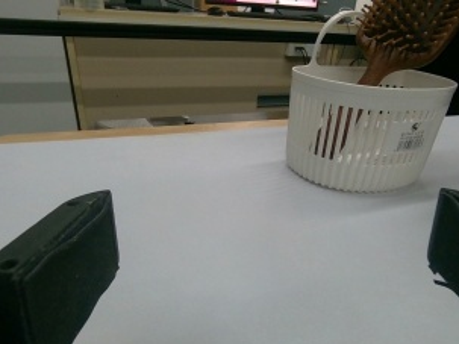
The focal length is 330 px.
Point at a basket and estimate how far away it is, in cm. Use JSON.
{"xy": [362, 128], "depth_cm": 28.2}
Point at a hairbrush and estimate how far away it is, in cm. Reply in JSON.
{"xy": [409, 28], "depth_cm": 29.3}
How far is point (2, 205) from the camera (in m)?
0.26
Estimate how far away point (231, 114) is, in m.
1.58
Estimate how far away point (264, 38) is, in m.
1.14
